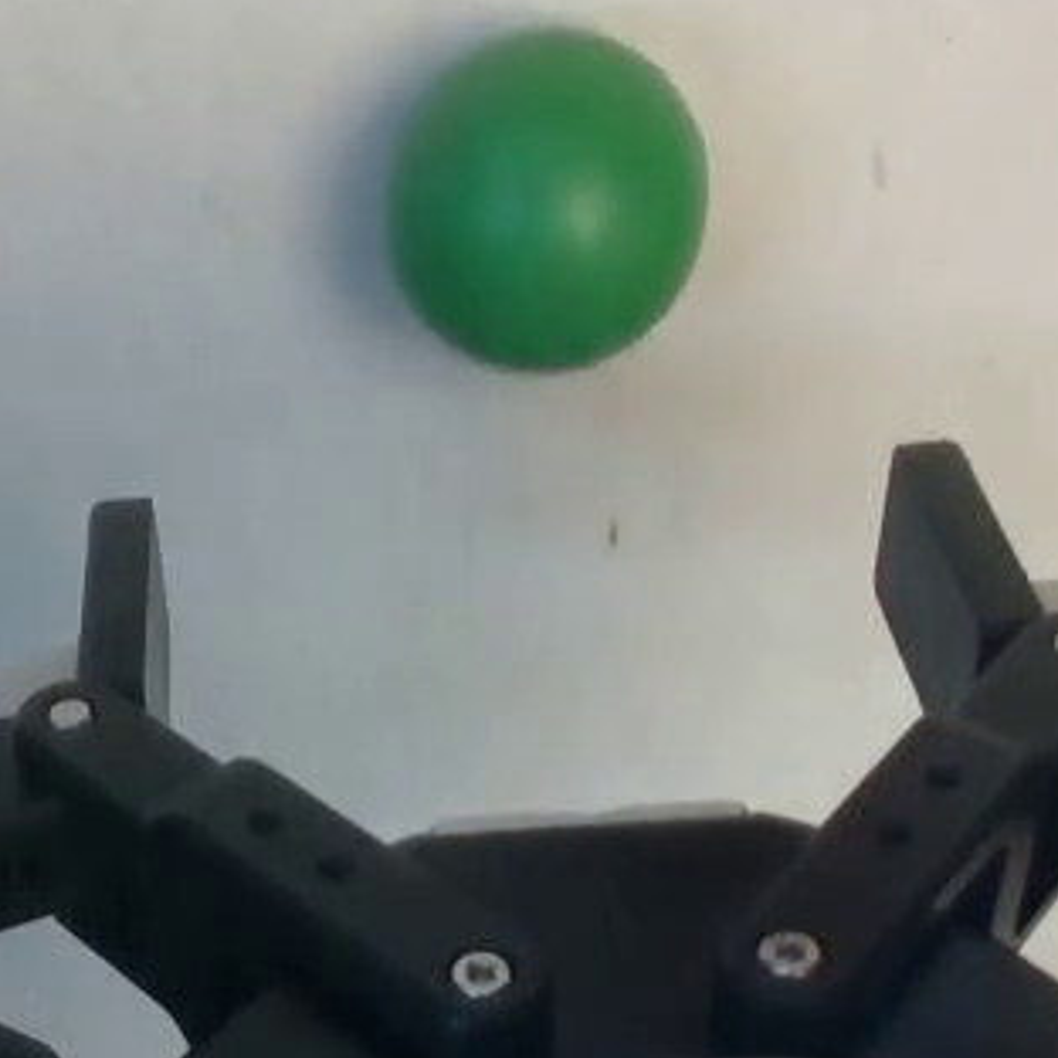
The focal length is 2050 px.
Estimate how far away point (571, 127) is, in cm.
25.7
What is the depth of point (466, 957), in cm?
13.6
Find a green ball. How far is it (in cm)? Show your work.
Pixel: (551, 161)
Opposite edges: (549, 28), (549, 367)
Span in the image = 367 - 28 = 339 px
Real span: about 4.2 cm
Distance = focal length * real span / span in the image = 2050 * 4.2 / 339 = 25.4 cm
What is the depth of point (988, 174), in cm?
30.0
